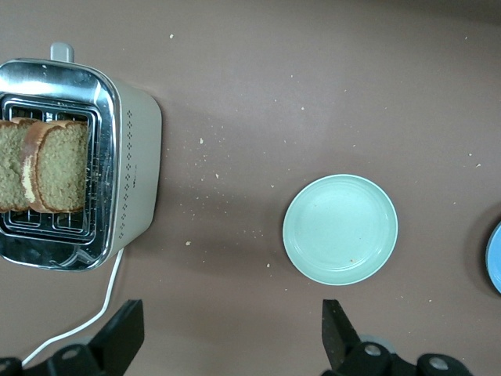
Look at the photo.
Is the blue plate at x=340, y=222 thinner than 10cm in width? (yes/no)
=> no
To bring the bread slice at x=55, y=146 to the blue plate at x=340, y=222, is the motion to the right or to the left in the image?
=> right
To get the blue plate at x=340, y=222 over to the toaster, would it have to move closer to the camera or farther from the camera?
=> closer
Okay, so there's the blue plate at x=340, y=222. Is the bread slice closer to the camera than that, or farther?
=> closer
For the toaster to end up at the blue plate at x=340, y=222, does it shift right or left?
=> right
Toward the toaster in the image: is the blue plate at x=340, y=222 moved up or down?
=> up
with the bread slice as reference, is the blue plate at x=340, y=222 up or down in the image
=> down
